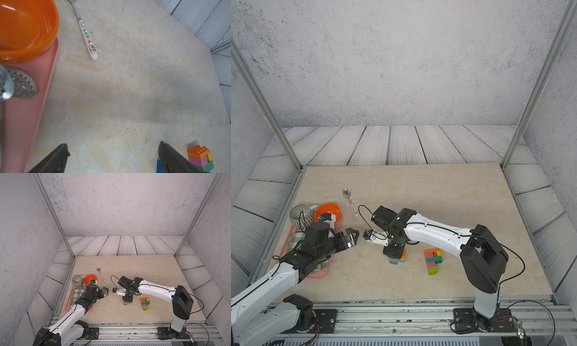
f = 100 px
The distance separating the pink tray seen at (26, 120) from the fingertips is 12.0 centimetres.
